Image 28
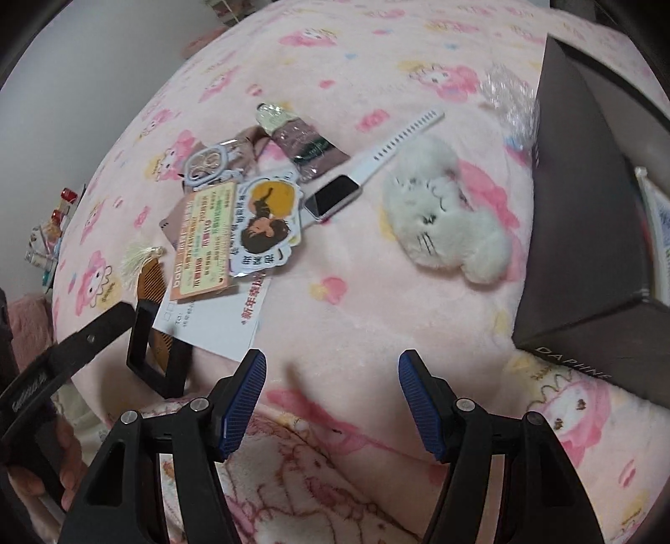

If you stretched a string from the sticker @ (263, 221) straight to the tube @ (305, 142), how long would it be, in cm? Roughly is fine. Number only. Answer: 9
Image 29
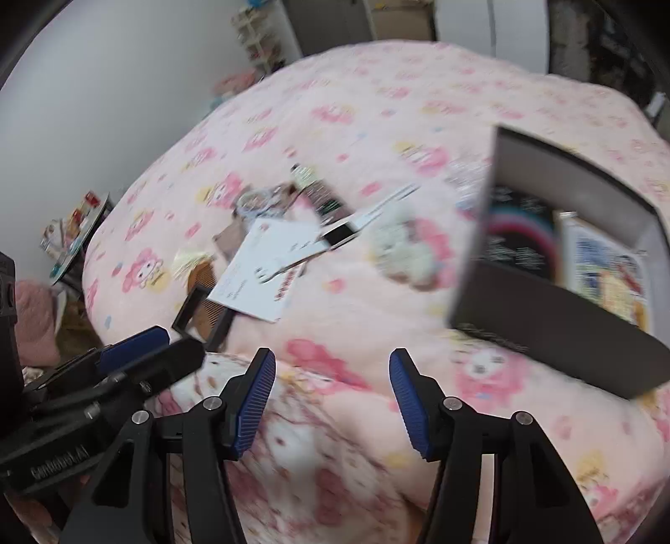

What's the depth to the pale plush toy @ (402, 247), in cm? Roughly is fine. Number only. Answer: 25
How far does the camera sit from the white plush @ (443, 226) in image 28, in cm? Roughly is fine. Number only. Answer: 13
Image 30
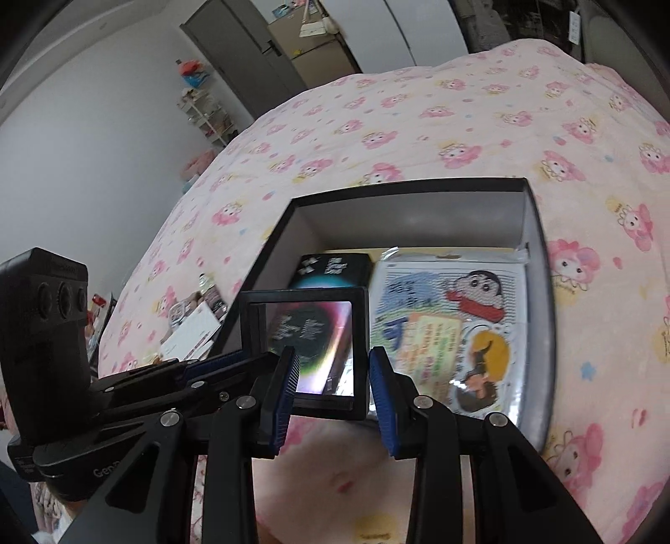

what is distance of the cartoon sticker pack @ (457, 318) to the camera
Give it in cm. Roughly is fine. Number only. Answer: 22
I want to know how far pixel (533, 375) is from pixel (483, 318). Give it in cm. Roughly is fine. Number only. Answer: 7
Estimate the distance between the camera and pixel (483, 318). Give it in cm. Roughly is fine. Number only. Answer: 21
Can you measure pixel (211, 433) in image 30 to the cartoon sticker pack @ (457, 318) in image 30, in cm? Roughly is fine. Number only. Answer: 22
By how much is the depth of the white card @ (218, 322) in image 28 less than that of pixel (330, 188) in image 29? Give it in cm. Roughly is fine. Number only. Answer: 19
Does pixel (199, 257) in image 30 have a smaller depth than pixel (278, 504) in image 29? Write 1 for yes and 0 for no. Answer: 0
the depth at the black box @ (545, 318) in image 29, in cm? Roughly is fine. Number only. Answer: 14
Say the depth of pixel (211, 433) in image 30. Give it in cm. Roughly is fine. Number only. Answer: 6
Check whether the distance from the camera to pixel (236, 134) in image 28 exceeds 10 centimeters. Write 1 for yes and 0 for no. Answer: 1
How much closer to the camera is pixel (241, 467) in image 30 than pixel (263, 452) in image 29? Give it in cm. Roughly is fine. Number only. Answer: 9
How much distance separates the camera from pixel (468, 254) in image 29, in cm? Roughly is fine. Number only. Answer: 26
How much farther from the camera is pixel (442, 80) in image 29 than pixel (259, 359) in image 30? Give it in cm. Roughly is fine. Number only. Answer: 37
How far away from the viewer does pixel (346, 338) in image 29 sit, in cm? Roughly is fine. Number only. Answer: 23
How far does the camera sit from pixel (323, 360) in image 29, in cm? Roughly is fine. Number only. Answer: 23
